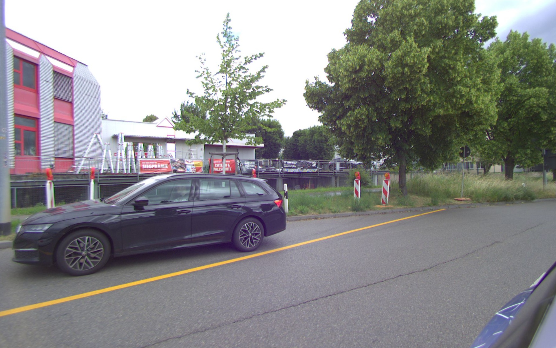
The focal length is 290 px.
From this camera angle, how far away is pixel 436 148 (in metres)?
16.0

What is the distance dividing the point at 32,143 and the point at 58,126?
2611 millimetres

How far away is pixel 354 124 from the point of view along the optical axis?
13.0 m

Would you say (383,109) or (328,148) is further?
(328,148)

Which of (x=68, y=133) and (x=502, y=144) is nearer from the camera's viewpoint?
(x=68, y=133)

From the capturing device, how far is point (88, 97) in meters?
18.6

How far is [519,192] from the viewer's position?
16.6 meters

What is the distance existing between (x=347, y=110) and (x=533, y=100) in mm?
14097

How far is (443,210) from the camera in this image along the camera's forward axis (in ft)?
39.9

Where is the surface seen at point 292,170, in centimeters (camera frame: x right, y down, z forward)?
(146, -4, 2359)

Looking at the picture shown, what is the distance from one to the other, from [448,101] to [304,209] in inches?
286

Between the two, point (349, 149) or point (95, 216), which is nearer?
point (95, 216)

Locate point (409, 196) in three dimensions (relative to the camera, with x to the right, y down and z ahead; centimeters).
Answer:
(685, 126, 1456)

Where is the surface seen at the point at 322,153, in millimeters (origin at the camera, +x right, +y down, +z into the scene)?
(10915, -3702, 64620)

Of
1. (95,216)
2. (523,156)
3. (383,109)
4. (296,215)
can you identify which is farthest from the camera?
(523,156)

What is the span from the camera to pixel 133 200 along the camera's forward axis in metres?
4.64

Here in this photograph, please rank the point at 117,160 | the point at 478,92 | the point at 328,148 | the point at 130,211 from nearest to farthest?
the point at 130,211, the point at 478,92, the point at 117,160, the point at 328,148

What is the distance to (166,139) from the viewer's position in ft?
122

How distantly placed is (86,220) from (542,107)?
25.6 meters

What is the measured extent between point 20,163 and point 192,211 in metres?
14.7

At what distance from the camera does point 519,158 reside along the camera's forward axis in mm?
21048

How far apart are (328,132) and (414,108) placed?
4.18 metres

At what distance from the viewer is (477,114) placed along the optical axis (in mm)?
11715
